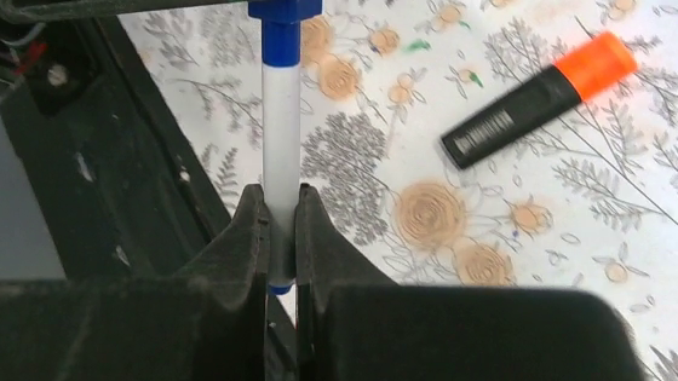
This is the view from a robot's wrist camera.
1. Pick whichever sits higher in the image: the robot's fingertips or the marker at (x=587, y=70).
the marker at (x=587, y=70)
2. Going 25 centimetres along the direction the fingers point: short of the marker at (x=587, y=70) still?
no
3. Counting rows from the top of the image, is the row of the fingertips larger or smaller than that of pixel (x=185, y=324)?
smaller
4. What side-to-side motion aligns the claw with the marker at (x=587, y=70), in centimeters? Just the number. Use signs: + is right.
+16.0
